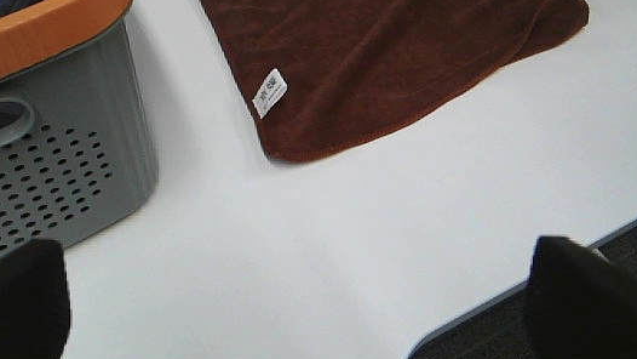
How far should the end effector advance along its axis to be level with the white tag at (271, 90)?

346mm or so.

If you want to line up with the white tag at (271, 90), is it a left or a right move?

Going by the photo, left.

